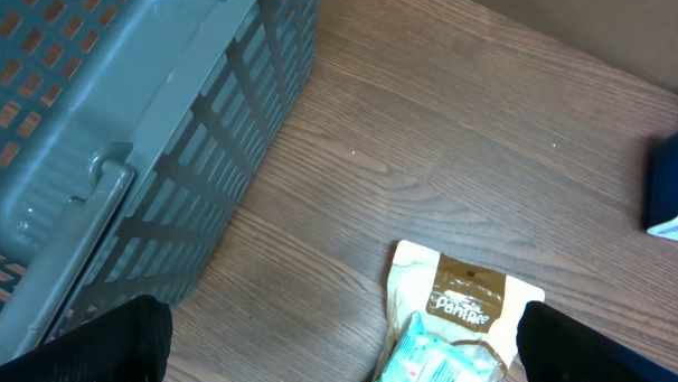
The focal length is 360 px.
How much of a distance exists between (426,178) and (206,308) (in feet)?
0.93

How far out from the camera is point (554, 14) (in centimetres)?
43.3

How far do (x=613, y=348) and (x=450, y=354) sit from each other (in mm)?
283

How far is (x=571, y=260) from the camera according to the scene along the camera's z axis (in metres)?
0.40

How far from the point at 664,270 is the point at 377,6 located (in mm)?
458

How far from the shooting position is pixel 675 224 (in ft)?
1.20

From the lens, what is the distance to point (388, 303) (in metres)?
0.37

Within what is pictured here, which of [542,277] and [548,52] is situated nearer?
[542,277]

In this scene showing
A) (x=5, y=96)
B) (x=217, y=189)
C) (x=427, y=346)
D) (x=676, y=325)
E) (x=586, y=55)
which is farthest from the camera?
(x=586, y=55)

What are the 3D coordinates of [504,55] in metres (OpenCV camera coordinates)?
(0.208, -0.171, 0.455)

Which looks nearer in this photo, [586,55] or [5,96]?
[5,96]

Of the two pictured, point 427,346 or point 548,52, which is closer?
point 427,346

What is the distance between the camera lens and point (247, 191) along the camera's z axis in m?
0.42

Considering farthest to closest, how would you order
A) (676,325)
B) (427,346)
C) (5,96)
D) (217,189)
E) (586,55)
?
(586,55) → (676,325) → (5,96) → (427,346) → (217,189)

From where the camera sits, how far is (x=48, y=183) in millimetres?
392

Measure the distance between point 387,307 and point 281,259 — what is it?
0.410 feet

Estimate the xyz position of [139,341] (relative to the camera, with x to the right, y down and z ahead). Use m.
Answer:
(-0.047, 0.035, 0.085)

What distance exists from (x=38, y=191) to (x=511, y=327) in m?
0.51

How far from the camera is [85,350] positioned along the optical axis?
0.225ft

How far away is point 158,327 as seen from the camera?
95mm

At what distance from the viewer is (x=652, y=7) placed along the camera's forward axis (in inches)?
14.64

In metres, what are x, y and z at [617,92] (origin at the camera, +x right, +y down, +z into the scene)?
(0.345, -0.122, 0.444)

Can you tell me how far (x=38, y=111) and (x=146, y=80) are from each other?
0.11 meters
